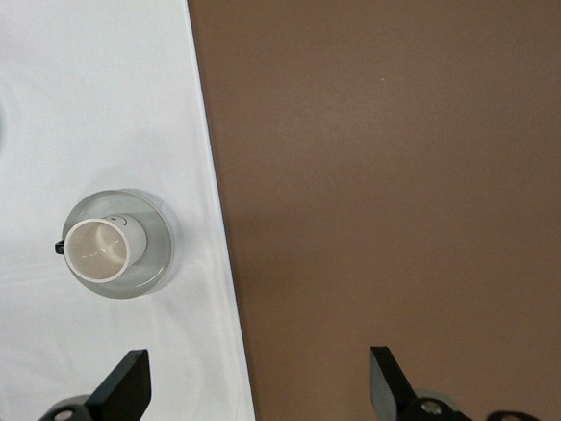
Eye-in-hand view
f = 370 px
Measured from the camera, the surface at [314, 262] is 62 centimeters away.
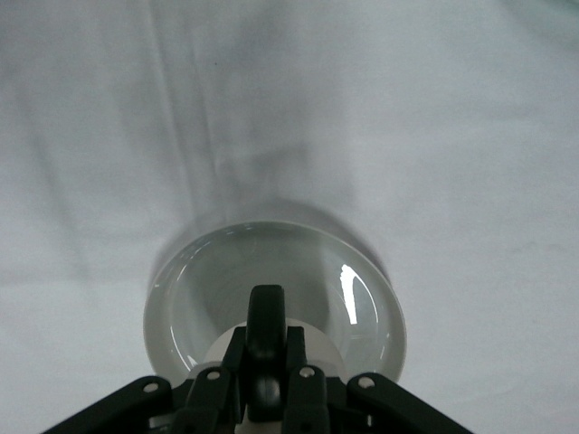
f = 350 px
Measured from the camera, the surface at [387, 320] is 24 centimeters away.
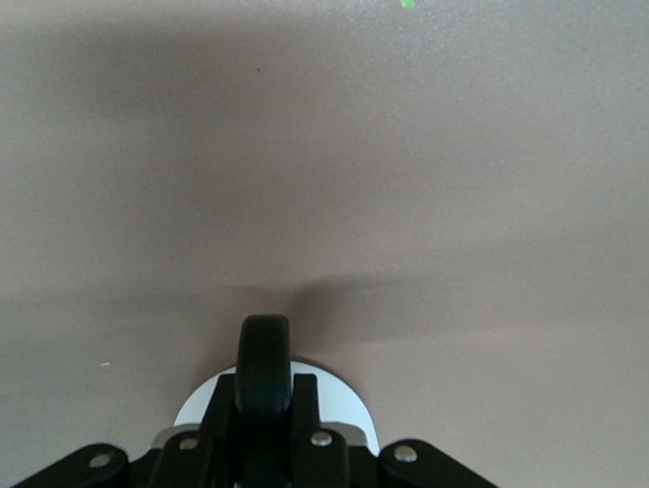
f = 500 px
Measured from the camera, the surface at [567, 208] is 19 centimeters away.
